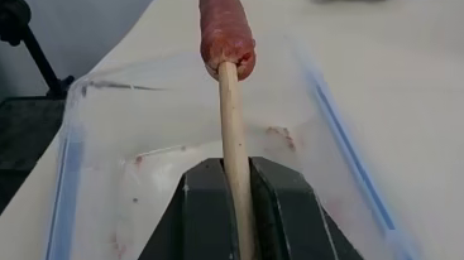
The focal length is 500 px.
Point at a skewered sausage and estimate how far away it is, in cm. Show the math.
Pixel: (224, 17)
Edges: (200, 19), (246, 17)
Size in pixels = √((246 - 200)² + (19 - 17)²) = 46 px
Actual size ≈ 1.4 cm
Depth = focal length · actual size / size in pixels = 500 · 1.4 / 46 = 15.2 cm
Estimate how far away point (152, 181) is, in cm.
31.6
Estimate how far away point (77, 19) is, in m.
0.86
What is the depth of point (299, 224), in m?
0.07
